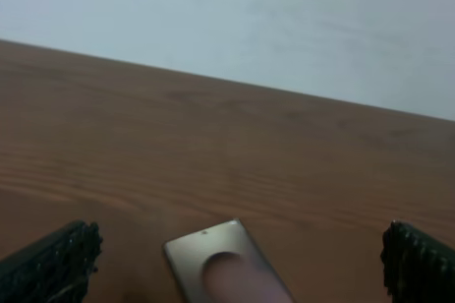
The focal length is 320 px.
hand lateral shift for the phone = 15 mm left
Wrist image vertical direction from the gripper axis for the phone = down
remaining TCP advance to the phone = 110 mm
